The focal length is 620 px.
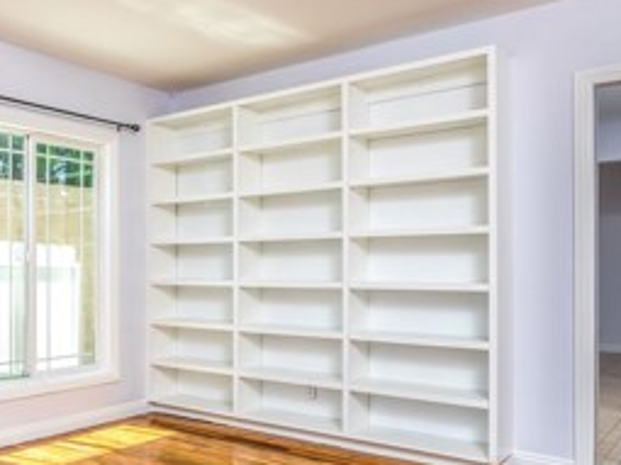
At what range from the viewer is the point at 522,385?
3808 mm

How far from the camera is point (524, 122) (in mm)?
3930

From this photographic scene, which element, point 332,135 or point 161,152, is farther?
point 161,152

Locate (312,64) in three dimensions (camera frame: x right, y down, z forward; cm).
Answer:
(-4, -116, 459)

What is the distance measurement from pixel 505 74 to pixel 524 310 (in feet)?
4.32

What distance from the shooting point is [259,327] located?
14.0 feet

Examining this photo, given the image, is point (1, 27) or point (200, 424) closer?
point (1, 27)

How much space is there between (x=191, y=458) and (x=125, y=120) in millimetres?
2590

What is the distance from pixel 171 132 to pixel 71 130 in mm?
920

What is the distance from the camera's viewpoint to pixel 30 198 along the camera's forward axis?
395 centimetres

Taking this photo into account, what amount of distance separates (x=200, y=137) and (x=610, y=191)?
7324mm

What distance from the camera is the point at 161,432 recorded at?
4.14 m

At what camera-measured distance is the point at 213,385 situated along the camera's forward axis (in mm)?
4740

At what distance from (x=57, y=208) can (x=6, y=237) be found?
0.48m

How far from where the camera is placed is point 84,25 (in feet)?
11.7

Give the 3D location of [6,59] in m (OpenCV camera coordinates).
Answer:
(-1.96, -1.11, 3.75)

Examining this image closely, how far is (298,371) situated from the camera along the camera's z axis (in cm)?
437

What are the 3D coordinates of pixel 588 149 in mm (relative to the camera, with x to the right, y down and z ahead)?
(1381, -410, 3763)

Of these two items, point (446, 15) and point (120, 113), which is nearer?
point (446, 15)

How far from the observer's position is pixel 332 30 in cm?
401

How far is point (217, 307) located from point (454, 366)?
1776 millimetres
